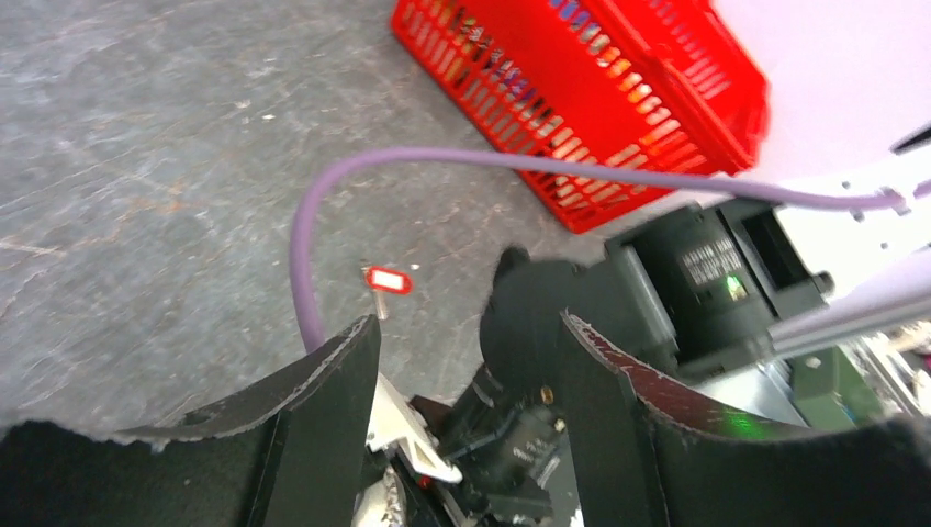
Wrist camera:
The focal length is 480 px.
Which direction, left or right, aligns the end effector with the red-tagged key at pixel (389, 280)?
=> left
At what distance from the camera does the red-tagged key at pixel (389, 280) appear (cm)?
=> 45.6
